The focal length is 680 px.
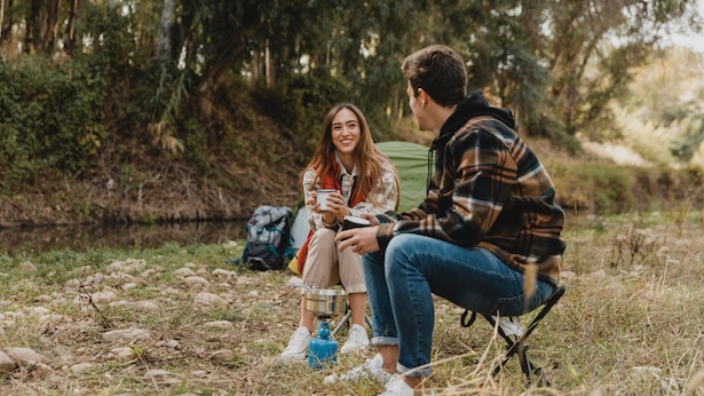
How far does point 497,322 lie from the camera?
2.07 m

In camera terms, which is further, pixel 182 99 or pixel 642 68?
pixel 642 68

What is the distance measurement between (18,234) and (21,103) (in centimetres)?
262

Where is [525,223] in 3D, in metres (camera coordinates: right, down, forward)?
(0.56, 0.08, 2.18)

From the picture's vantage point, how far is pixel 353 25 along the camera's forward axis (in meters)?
11.5

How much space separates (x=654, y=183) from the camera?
1940 centimetres

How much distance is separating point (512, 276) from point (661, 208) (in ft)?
48.2

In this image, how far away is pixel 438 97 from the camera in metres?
2.33

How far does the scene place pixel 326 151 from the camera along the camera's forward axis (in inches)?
143

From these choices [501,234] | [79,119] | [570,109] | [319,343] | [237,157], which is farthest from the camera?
[570,109]

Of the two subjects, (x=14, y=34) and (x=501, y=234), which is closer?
(x=501, y=234)

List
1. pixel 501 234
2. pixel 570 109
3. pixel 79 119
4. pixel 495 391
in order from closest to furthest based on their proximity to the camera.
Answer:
pixel 495 391 < pixel 501 234 < pixel 79 119 < pixel 570 109

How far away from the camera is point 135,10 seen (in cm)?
1218

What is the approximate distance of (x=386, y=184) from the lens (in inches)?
142

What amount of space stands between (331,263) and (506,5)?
11.4 meters

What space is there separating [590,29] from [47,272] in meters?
13.8

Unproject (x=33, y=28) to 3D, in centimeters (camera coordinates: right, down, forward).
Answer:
(-574, -307, 1227)

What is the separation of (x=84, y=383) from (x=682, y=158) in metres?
33.4

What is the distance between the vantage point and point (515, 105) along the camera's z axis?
17.7 metres

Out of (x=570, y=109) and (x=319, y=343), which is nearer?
(x=319, y=343)

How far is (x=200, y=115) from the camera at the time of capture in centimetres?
1330

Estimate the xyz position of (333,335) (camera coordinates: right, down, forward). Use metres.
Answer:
(-0.09, 0.68, 3.35)

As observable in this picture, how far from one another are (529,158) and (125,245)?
262 inches
